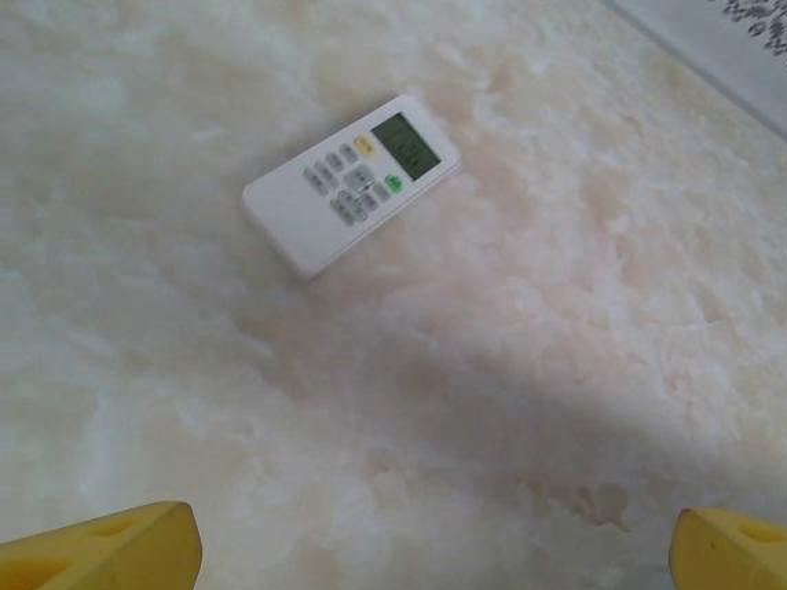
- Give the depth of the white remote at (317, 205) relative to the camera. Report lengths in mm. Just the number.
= 278
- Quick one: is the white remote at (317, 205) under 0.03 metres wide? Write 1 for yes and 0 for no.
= 0
